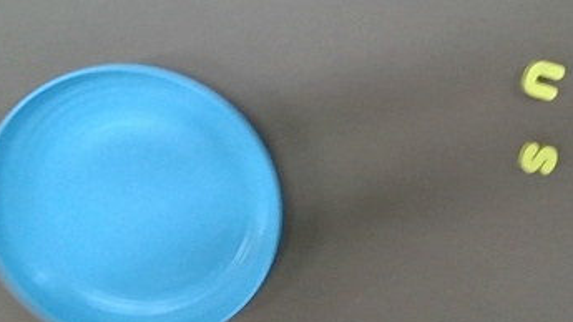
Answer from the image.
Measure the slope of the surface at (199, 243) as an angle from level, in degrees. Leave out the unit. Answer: 3
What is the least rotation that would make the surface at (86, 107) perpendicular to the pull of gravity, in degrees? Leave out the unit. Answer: 17
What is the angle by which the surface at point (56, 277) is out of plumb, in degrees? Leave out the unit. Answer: 67
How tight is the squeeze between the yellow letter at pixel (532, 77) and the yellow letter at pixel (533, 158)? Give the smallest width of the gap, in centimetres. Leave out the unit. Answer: 3
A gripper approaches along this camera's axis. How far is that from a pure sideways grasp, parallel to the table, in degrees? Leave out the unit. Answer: 76
